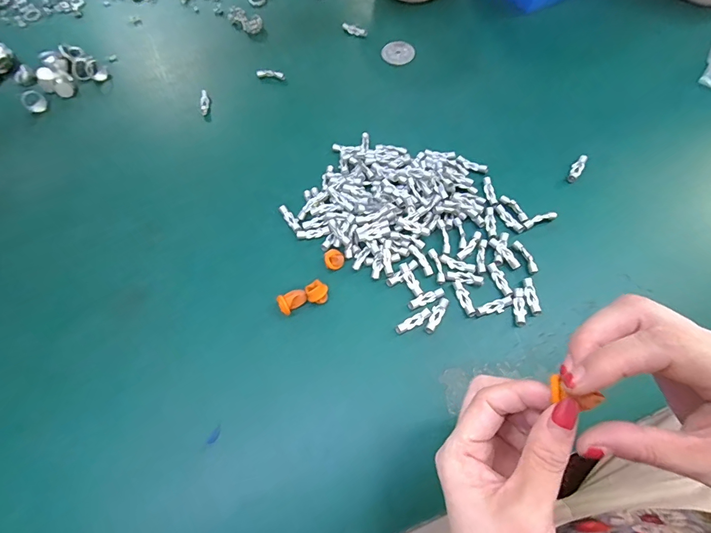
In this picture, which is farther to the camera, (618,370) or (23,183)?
(23,183)

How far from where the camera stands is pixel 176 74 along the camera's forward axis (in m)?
0.518

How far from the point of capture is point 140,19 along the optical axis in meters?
0.563

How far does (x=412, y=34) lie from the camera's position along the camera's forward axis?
53.1cm

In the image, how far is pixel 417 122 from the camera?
465 mm

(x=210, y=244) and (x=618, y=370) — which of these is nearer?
(x=618, y=370)

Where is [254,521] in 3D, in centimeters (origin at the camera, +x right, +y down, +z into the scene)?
(-8.0, 20.2, 30.8)

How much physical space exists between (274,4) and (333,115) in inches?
9.39

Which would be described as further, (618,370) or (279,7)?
(279,7)

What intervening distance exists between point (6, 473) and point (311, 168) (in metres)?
0.392

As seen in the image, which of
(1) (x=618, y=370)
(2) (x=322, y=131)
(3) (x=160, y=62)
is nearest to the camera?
(1) (x=618, y=370)

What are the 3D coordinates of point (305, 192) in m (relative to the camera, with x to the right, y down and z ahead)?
(-0.054, -0.079, 0.419)

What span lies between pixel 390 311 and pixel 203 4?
21.22 inches

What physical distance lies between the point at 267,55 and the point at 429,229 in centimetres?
33.9

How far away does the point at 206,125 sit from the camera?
0.479 m

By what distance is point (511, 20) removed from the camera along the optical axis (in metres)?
0.539

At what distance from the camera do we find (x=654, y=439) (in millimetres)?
180

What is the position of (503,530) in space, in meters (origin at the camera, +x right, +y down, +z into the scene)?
(0.069, 0.124, 0.183)

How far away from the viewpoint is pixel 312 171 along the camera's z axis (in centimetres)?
43.9

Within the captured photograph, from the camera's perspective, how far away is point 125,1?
58.0 centimetres

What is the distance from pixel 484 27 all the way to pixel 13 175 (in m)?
0.616

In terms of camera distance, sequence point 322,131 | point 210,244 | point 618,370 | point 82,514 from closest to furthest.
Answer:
point 618,370
point 82,514
point 210,244
point 322,131

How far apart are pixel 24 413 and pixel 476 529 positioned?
0.384 m
